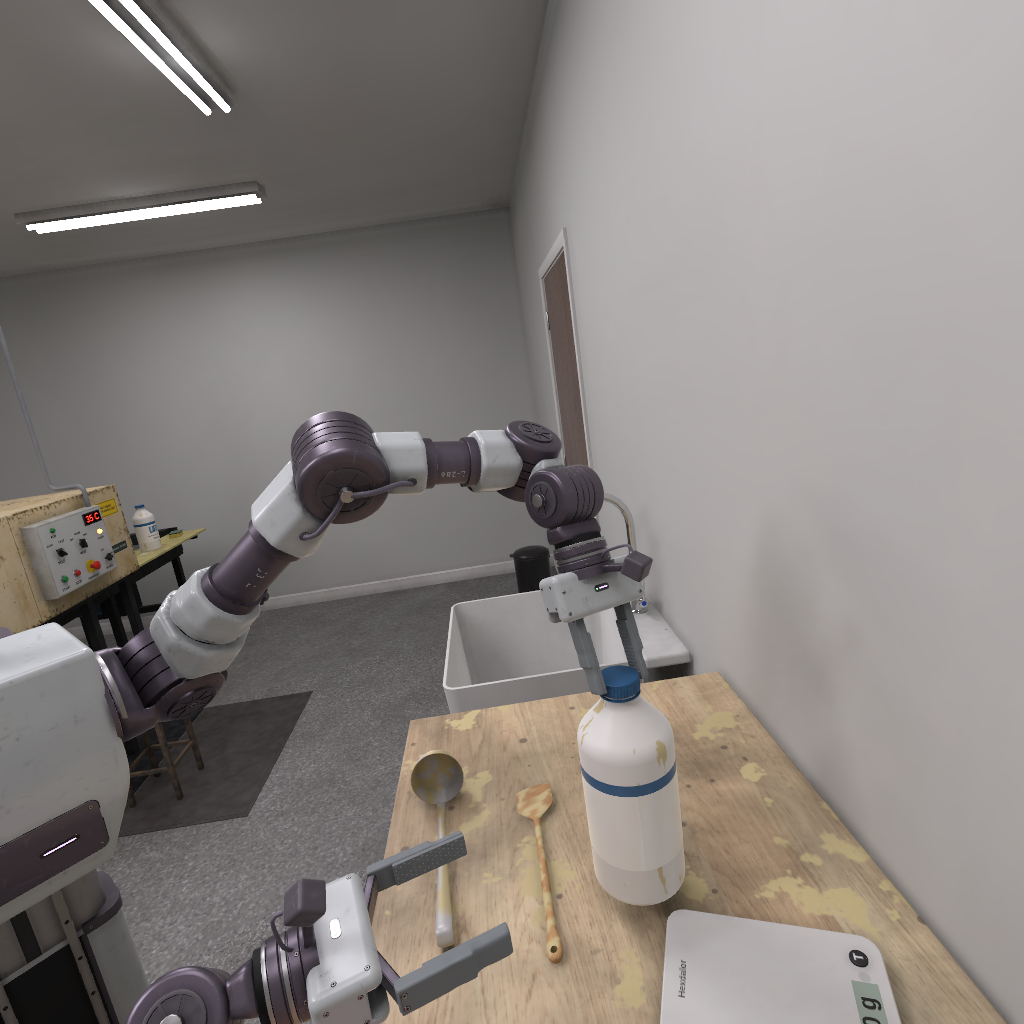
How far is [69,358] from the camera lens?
4.309 metres

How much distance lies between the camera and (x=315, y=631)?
4.205 metres

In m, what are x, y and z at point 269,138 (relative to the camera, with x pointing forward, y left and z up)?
(2.627, 1.064, 1.639)

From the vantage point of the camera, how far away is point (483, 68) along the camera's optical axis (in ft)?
7.532

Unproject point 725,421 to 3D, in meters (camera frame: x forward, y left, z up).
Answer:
(1.026, -0.366, 0.155)

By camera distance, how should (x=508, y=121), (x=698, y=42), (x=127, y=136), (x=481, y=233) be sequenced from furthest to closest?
(x=481, y=233)
(x=508, y=121)
(x=127, y=136)
(x=698, y=42)

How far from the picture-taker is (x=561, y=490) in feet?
2.181

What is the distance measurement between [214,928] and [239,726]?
128.9 cm

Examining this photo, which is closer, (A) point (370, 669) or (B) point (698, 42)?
(B) point (698, 42)

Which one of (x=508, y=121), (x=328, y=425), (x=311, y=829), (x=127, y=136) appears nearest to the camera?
(x=328, y=425)

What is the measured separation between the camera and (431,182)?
11.509 ft

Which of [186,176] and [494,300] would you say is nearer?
[186,176]

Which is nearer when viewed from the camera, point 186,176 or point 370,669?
point 186,176

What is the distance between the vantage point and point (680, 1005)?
60.7 centimetres

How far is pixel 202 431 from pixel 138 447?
1.615 ft

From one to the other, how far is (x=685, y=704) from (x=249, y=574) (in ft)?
2.765

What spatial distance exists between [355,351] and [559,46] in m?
2.869

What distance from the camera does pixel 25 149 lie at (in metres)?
2.407

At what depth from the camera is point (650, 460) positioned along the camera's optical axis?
60.65 inches

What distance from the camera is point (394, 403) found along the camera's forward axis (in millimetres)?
4509

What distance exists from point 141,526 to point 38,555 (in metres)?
1.090

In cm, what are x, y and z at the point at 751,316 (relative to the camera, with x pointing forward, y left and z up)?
(87.4, -35.0, 28.6)

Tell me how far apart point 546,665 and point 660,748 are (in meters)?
1.360
